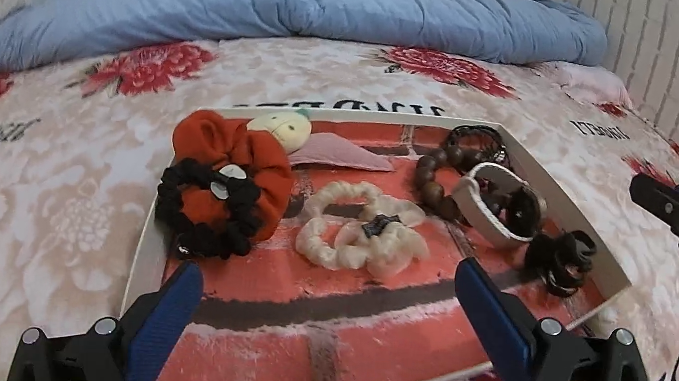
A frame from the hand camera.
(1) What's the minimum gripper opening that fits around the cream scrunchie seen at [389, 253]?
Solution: 7.1 cm
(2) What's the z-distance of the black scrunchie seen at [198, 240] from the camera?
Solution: 16.2 cm
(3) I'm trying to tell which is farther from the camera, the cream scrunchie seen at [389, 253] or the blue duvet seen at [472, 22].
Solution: The blue duvet
